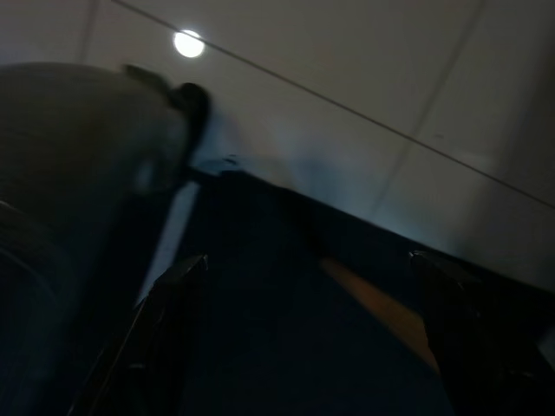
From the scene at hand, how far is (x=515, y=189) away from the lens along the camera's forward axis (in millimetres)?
678

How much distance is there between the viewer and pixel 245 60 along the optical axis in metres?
0.574

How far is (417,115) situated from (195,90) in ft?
1.260

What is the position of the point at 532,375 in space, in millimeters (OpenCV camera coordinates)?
(46, 31, 64)

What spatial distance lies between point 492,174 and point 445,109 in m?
0.158

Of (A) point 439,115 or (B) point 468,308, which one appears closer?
(B) point 468,308

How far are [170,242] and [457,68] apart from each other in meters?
0.572

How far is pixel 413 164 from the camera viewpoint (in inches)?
25.01

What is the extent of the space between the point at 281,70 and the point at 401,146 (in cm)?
24.9

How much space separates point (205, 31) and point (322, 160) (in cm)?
28.3

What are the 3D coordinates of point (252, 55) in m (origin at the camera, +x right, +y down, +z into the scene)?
(-0.041, -0.242, 0.573)

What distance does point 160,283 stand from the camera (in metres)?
0.086

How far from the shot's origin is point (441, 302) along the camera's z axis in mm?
90

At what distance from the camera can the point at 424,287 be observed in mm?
100

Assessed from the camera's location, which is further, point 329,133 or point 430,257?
point 329,133

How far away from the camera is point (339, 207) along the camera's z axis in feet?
2.075

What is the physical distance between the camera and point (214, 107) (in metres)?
0.580

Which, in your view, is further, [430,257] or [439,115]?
[439,115]

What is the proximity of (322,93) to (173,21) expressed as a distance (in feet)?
0.867

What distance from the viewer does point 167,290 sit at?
0.083m

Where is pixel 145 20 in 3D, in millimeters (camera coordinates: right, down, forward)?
(-208, -288, 548)
